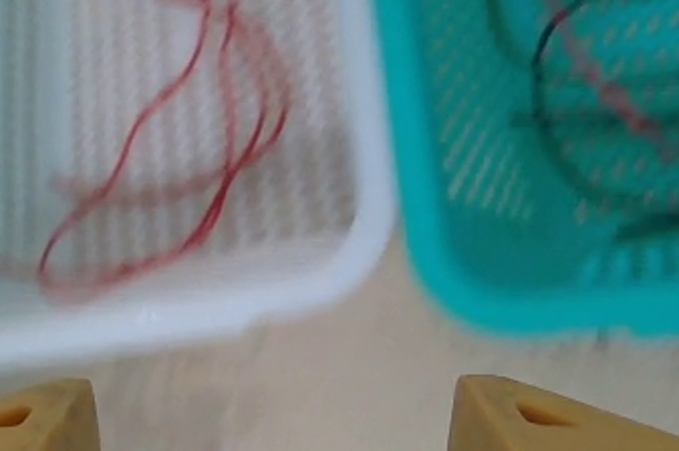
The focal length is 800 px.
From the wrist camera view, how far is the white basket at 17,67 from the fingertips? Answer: Distance from the fingertips to the white basket at 17,67: 411 millimetres.
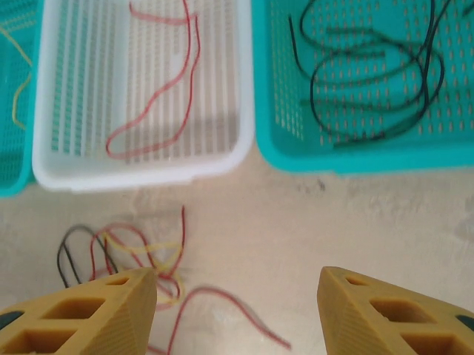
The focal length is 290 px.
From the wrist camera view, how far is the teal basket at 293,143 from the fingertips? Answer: Distance from the fingertips to the teal basket at 293,143: 213 millimetres.
